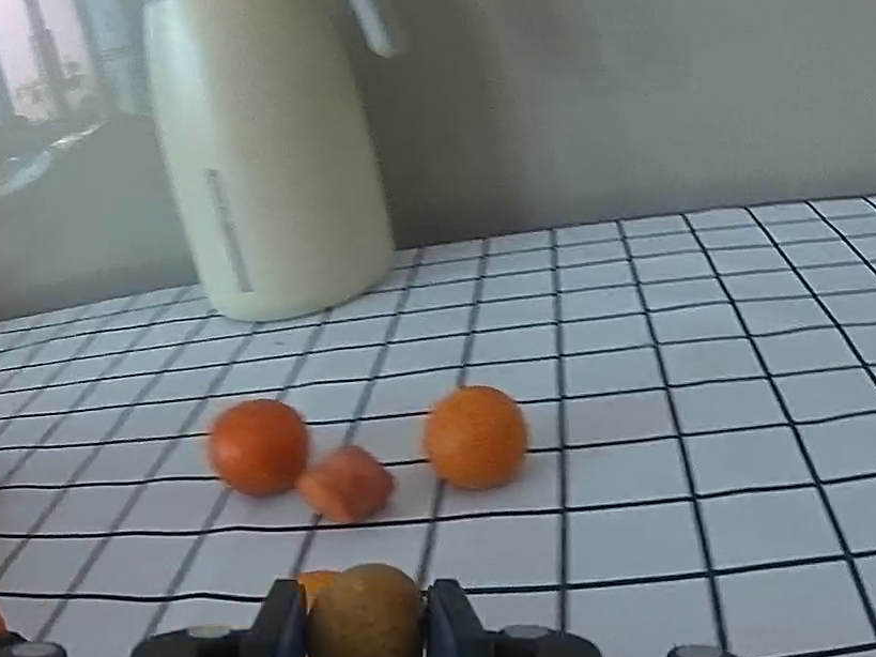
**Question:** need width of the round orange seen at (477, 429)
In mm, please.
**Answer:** 38

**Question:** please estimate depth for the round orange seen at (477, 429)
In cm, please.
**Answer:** 28.5

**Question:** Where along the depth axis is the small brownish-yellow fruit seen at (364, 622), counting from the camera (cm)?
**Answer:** 12.6

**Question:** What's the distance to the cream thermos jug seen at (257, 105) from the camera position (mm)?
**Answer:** 439

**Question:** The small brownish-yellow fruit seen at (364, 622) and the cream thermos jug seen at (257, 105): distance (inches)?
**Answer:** 15.1

